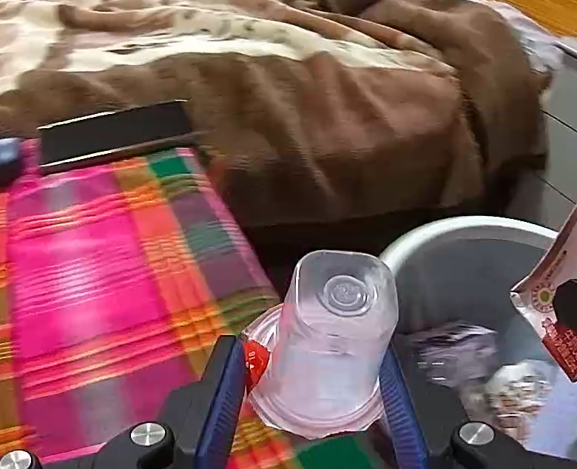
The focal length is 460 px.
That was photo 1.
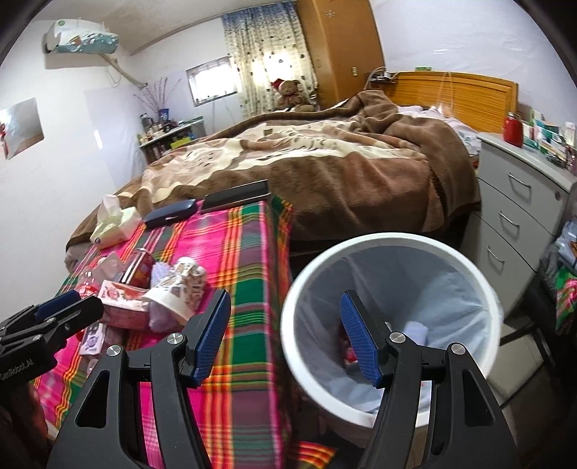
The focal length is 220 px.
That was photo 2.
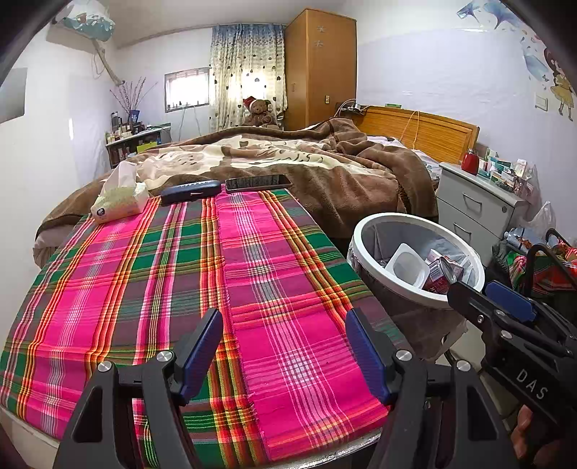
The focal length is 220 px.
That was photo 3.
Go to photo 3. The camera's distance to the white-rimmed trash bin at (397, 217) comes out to 399 millimetres.
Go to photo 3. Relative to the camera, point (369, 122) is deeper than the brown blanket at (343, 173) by 811 millimetres.
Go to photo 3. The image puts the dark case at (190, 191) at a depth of 457 millimetres.
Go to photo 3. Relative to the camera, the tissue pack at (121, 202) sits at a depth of 387 millimetres.
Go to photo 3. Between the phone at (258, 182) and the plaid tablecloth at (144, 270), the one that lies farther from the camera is the phone.
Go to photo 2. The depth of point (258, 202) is 444 millimetres.
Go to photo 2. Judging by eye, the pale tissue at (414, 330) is 245 millimetres from the camera.
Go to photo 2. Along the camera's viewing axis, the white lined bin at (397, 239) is 272 millimetres out.
